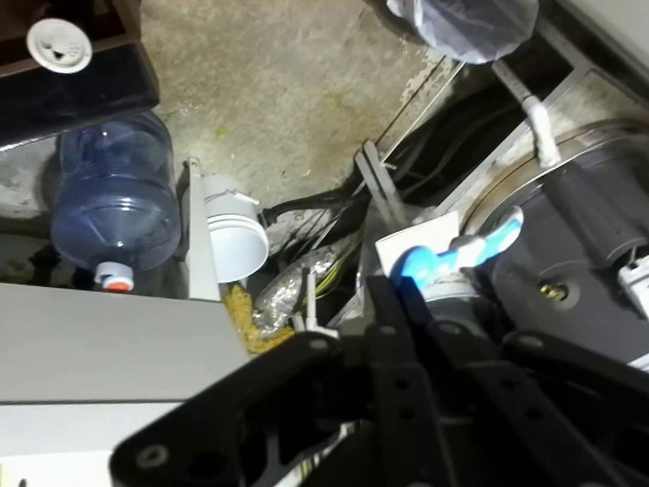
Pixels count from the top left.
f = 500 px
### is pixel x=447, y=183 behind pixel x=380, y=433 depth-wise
yes

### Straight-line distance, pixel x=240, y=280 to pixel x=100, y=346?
85.6 centimetres

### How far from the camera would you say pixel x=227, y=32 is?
116.1 centimetres

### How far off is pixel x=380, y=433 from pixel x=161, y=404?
82.4 centimetres

